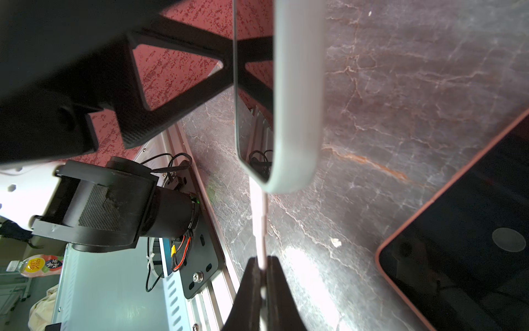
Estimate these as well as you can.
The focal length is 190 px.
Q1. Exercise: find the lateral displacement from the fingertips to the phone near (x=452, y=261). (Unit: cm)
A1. right 12.4 centimeters

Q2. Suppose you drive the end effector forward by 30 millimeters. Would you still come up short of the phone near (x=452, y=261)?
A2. no

